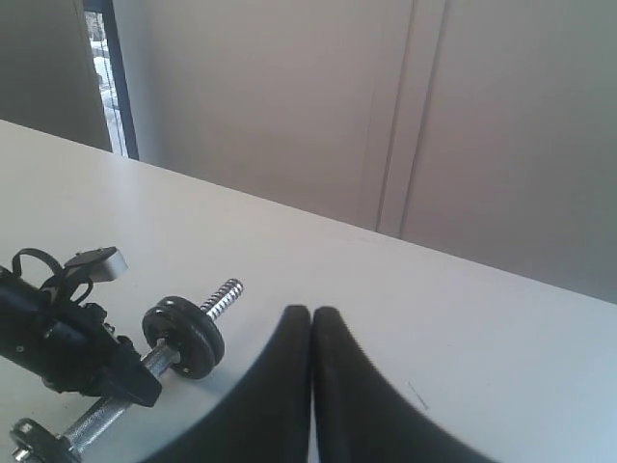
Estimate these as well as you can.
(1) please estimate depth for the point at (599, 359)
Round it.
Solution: Around 0.57 m.
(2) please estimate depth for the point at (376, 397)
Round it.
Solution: Around 0.08 m.
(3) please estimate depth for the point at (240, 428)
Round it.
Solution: Around 0.07 m.
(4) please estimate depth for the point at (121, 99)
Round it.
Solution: Around 1.40 m.
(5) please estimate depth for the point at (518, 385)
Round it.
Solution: Around 0.53 m.
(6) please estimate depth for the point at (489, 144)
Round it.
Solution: Around 0.93 m.
